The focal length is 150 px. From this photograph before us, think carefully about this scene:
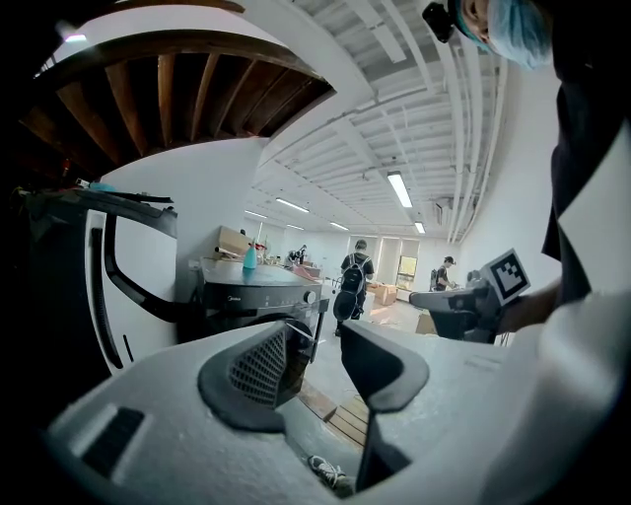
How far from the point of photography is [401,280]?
5129 millimetres

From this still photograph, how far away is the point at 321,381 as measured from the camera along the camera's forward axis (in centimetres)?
126.5

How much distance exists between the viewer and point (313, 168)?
9.027ft

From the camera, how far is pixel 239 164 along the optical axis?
5.478 feet

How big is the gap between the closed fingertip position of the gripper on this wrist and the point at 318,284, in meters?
0.725

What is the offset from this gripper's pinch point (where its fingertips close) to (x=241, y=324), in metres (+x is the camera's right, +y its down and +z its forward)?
(-0.303, 0.246, 0.405)

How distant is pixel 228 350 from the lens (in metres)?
0.066

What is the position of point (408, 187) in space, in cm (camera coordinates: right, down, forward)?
(186.6, -124.2, 259.5)

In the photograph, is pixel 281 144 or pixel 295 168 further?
pixel 295 168

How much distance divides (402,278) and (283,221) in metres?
5.086

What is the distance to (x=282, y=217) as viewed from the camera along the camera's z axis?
5.551 metres

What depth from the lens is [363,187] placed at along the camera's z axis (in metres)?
3.110

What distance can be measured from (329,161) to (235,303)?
2685 millimetres

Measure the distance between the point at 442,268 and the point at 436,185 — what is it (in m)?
2.022

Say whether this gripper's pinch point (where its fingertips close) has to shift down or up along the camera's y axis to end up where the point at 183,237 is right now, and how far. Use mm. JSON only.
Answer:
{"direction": "up", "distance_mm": 187}

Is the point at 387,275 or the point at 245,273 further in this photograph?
the point at 387,275

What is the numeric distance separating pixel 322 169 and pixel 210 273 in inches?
111.14

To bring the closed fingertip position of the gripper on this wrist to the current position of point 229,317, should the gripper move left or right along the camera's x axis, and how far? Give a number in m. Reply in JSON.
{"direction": "left", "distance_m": 0.332}

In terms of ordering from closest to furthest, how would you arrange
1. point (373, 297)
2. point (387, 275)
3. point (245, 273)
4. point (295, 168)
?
point (245, 273)
point (295, 168)
point (373, 297)
point (387, 275)

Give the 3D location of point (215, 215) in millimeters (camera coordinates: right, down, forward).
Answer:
(-1212, -410, 1576)

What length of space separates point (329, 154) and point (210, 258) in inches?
92.04

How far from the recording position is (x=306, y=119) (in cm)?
131.6

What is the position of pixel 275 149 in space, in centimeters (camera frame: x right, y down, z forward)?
(-59.4, -147.4, 191.3)

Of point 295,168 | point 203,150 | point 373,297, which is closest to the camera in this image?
point 203,150

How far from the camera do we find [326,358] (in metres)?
1.697

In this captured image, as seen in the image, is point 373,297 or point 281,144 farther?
point 373,297

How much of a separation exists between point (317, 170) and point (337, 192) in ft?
3.341
